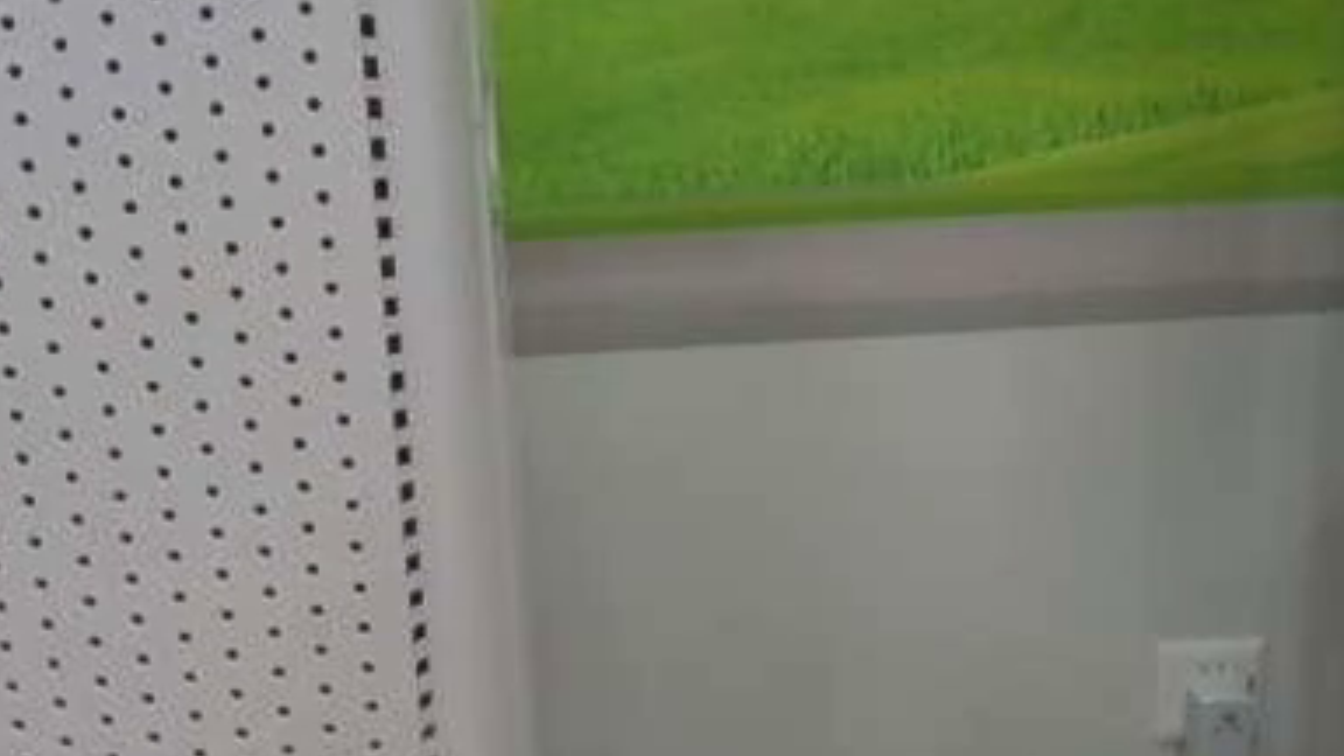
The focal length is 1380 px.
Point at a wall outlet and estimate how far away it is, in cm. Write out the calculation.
Pixel: (1191, 666)
Endpoints: (1156, 691), (1261, 691)
Size in pixels = 1261 - 1156 = 105 px
Real size ≈ 8.1 cm
Depth = focal length × real size / size in pixels = 1380 × 8.1 / 105 = 106.5 cm
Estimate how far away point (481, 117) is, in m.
0.61
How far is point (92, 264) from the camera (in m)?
0.48
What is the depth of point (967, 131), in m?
0.99
